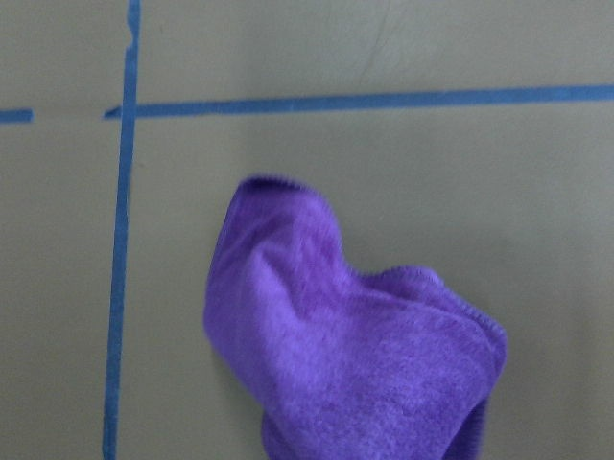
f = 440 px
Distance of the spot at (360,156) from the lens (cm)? 28.2
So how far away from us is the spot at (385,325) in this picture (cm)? 22.9
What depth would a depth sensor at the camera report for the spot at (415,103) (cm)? 28.1
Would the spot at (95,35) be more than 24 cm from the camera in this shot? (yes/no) Yes
